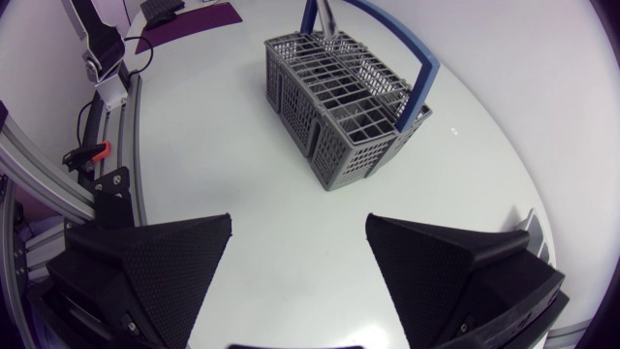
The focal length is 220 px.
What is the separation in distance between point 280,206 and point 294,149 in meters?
0.094

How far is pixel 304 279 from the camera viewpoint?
0.806 ft

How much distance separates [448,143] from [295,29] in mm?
502

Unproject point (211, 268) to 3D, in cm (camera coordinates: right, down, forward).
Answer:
(-3.9, 4.5, 8.2)

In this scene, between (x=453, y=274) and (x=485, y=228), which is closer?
(x=453, y=274)

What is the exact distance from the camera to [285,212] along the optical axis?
0.288 m

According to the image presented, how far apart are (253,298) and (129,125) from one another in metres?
0.335

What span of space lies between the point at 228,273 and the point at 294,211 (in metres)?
0.121

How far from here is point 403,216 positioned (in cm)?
30.1

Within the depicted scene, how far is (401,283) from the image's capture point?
6.5 centimetres

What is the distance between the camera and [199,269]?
0.232ft

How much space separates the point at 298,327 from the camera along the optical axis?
0.213 m

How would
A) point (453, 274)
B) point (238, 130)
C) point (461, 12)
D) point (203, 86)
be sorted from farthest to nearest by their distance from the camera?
point (461, 12) → point (203, 86) → point (238, 130) → point (453, 274)

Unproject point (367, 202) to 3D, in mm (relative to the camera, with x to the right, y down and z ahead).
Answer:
(97, 57, 308)

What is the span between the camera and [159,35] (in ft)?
1.694

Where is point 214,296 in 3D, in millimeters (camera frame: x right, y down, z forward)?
(-107, 164, 221)

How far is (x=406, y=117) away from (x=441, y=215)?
20.9 centimetres

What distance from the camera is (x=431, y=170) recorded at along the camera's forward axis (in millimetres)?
351

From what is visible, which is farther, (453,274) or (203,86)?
(203,86)

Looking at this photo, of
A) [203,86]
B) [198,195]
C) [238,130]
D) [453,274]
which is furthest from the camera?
[203,86]

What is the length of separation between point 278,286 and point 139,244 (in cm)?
23.5

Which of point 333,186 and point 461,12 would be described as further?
point 461,12

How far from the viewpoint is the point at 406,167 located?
1.140ft
